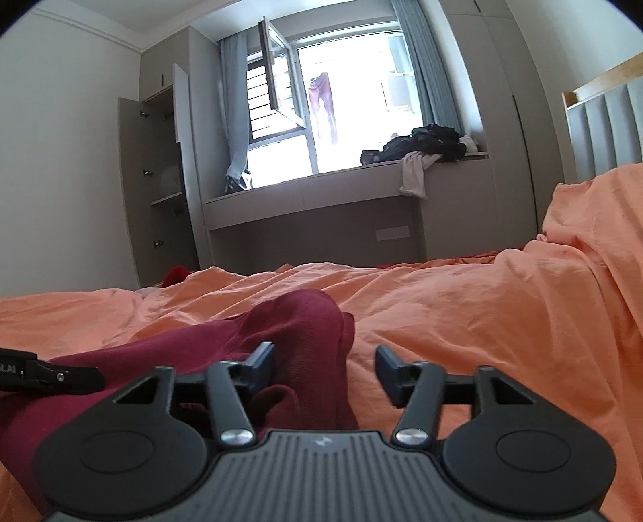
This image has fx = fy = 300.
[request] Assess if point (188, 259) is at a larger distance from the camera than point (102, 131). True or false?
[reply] True
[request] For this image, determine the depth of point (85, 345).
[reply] ~0.42 m
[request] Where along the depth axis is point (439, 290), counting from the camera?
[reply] ~0.34 m
